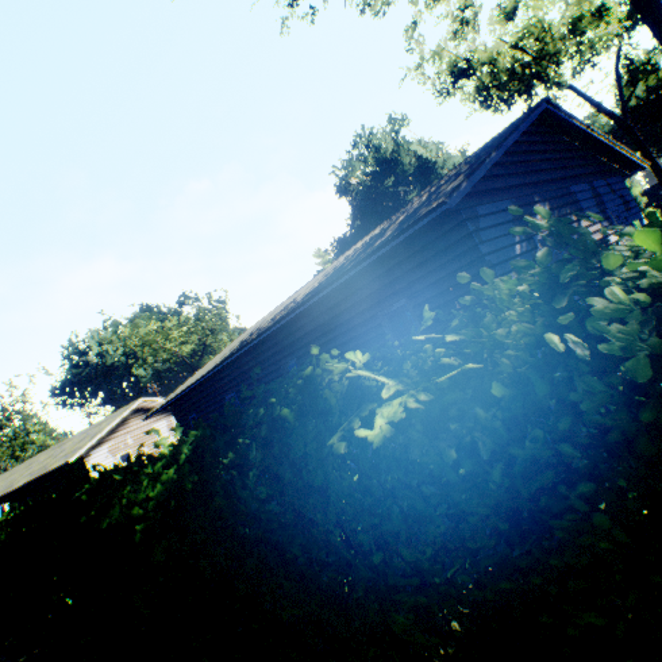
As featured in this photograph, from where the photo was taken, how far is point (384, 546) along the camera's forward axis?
269 centimetres

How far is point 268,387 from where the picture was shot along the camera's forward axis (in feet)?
10.3

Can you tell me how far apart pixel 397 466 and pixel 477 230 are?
6.23 metres

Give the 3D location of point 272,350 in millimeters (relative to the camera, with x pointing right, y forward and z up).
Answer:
(-1831, 14041, -590)

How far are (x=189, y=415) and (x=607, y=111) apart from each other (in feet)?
100

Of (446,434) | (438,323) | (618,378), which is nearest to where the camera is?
(618,378)

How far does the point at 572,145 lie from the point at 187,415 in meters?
19.7

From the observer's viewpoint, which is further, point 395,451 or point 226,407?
point 226,407

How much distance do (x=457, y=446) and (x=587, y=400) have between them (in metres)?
0.80

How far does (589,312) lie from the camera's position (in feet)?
5.36

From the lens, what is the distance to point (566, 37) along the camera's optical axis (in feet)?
72.0

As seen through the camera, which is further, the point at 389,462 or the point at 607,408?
the point at 607,408

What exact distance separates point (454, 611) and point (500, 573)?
313mm

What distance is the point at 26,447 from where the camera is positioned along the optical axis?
66734 mm

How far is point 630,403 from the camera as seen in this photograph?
1565 mm

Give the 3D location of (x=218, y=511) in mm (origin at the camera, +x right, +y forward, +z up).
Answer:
(-991, 4077, -1598)

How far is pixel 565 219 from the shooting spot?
1.88 metres

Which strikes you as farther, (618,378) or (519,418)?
(519,418)

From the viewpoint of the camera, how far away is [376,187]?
58.2m

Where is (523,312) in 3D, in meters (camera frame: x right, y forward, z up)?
(0.79, 1.71, 0.08)

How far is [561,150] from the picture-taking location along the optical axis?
37.2ft

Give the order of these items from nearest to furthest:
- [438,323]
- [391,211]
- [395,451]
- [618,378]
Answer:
[618,378]
[395,451]
[438,323]
[391,211]

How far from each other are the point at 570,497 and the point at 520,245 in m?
7.67
